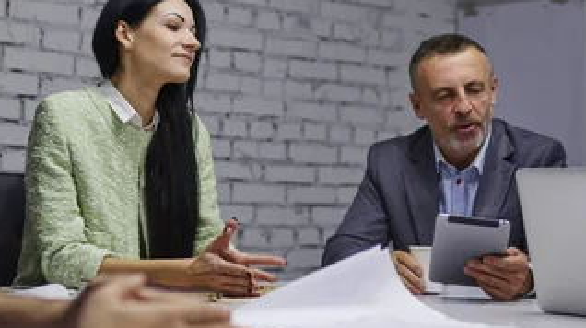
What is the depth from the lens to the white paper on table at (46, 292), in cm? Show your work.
Edge pixels: (10, 288), (75, 293)
Real size parallel to the image plane ≈ 11.6 cm
Size in the image = √((75 − 10)² + (293 − 288)²) = 65 px
Focal length ≈ 970 px
Depth = focal length × real size / size in the image = 970 × 11.6 / 65 = 173.1 cm
